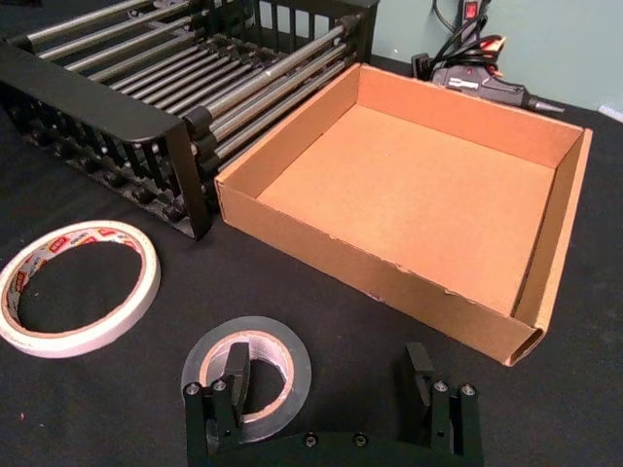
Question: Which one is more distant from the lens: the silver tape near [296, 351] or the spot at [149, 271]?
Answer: the spot at [149, 271]

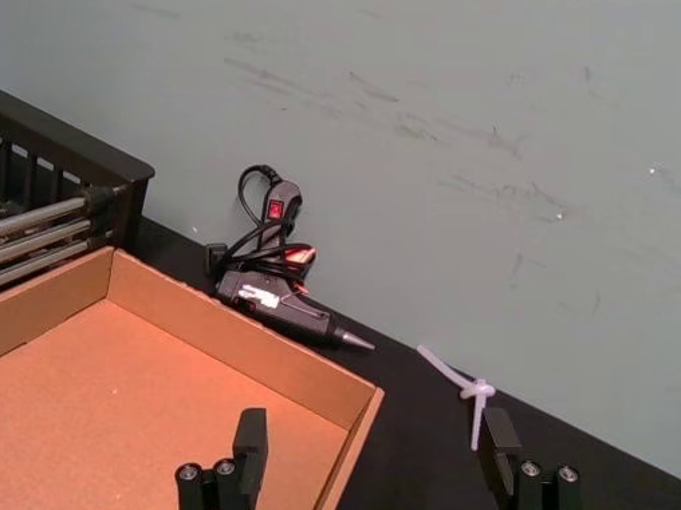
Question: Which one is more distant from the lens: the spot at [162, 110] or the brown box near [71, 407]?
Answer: the spot at [162, 110]

